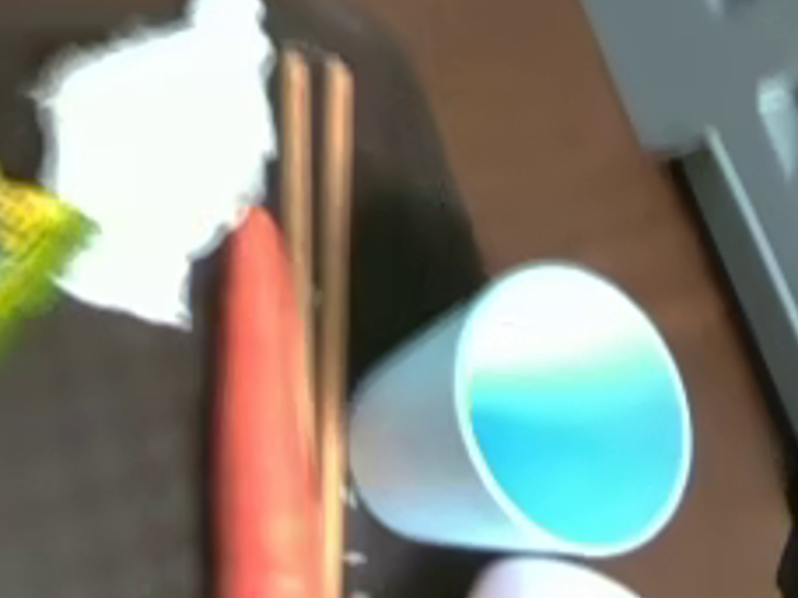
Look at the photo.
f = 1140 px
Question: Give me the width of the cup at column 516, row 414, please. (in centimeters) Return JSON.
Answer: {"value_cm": 9.6}

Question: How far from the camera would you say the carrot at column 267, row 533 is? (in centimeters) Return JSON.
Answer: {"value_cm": 31.6}

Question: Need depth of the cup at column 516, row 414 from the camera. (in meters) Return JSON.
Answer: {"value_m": 0.349}

